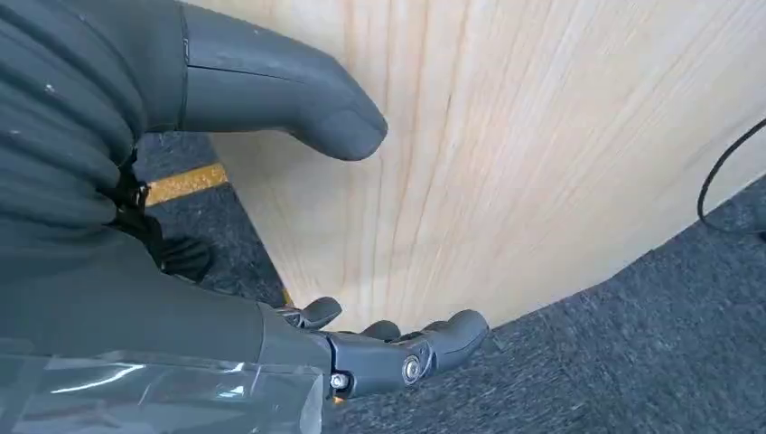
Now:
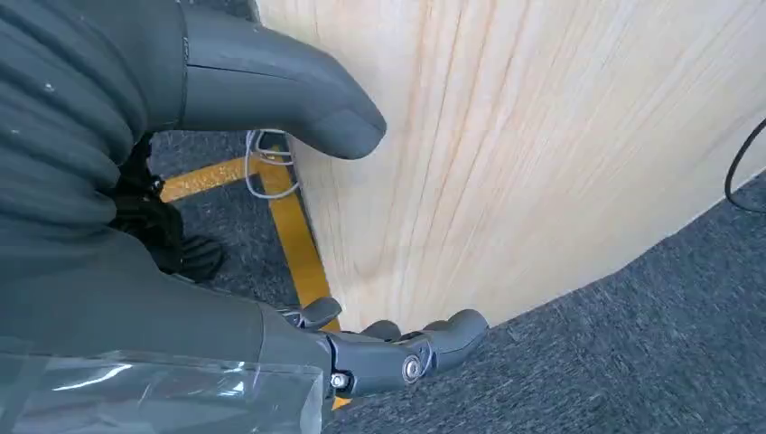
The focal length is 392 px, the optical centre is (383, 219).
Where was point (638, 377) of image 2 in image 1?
[620, 388]
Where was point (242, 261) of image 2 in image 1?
[231, 263]
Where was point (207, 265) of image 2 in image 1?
[195, 267]
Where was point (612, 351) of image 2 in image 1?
[597, 361]
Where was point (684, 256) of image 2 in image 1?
[671, 267]
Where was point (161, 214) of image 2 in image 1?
[143, 218]
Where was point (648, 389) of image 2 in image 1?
[630, 400]
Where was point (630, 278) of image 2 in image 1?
[617, 288]
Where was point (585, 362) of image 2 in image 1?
[569, 371]
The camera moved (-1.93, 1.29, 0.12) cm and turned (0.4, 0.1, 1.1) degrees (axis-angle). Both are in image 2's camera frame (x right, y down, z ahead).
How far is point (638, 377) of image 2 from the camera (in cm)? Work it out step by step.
In image 1: (620, 388)
Lens distortion: small
With the camera's turn undone = (620, 388) rotated by (-0.4, -0.1, -1.1) degrees = (623, 386)
Shift in x = 623 - 638 = -15 px
Pixels from centre = 623 - 383 = 240 px
Depth = (focal length · move right - pixels from centre · move ahead) / shift = (392 · (-1.93) - 240 · 0.12) / (-15) = (-756.56 - 28.8) / (-15) = -785.36 / (-15) = 52.4 cm
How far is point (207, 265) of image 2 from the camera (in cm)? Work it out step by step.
In image 1: (195, 267)
Lens distortion: small
With the camera's turn undone = (195, 267) rotated by (-0.4, -0.1, -1.1) degrees = (195, 273)
Shift in x = 195 - 207 = -12 px
Pixels from centre = 195 - 383 = -188 px
Depth = (focal length · move right - pixels from centre · move ahead) / shift = (392 · (-1.93) - (-188) · 0.12) / (-12) = (-756.56 - (-22.56)) / (-12) = -734 / (-12) = 61.2 cm
